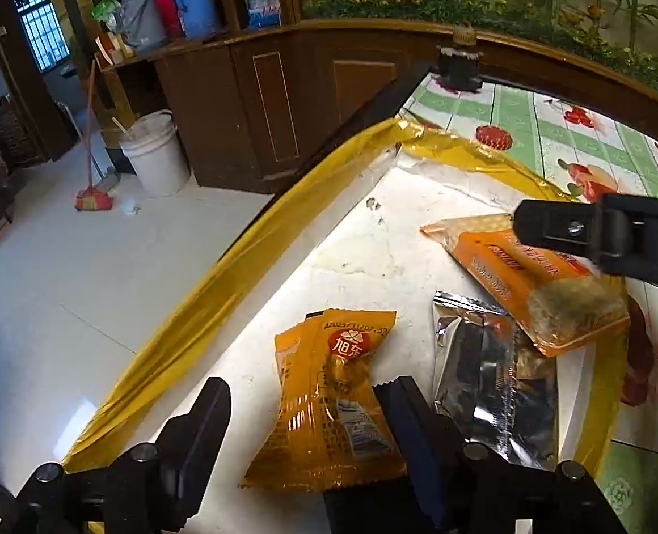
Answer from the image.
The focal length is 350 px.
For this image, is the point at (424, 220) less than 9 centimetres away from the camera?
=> no
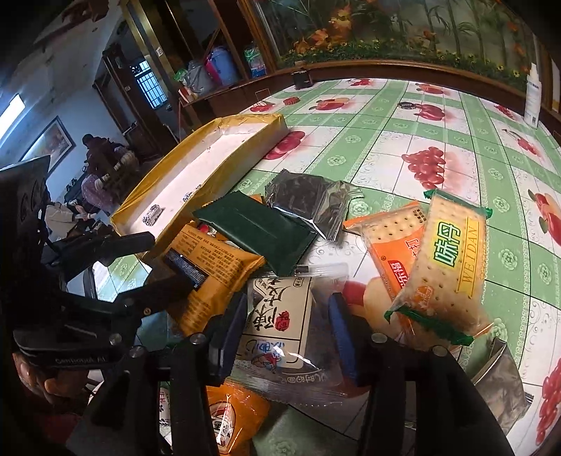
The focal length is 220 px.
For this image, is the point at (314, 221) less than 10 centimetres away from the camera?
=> no
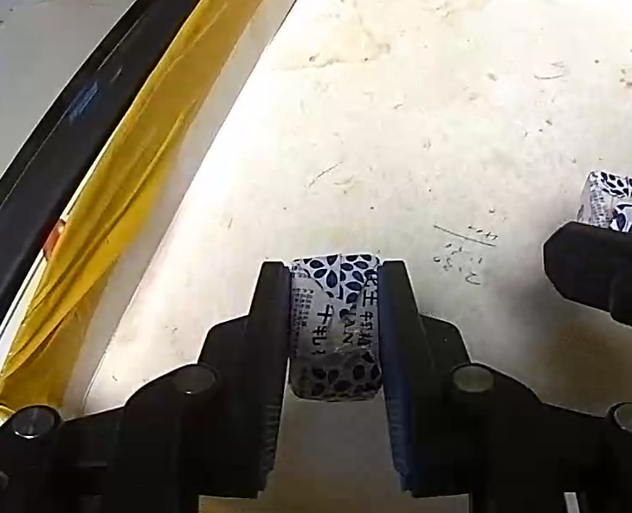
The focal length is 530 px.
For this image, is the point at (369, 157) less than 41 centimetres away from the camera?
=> yes
